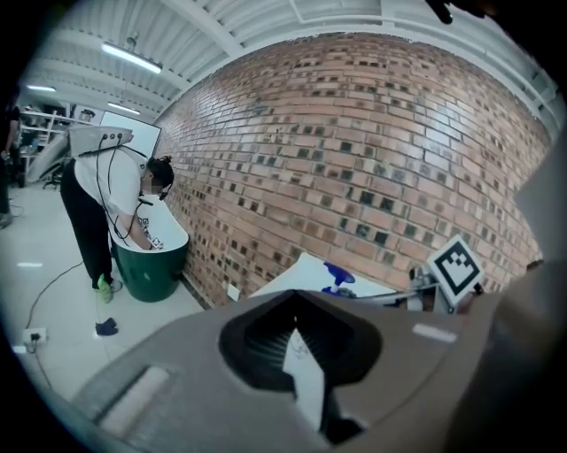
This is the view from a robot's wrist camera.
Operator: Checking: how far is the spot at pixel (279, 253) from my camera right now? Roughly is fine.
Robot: Around 59 cm.
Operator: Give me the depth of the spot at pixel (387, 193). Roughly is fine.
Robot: Around 41 cm.
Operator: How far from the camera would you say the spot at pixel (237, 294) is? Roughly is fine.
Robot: Around 71 cm.
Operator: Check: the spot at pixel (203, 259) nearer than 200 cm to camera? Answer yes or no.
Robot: Yes.
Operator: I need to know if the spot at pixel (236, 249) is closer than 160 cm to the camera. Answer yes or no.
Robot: Yes.
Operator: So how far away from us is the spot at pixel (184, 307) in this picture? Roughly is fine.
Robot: Around 81 cm.
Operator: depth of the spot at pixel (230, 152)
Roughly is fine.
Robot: Around 72 cm.
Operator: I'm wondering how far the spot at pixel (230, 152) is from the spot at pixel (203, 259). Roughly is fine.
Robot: Around 75 cm.
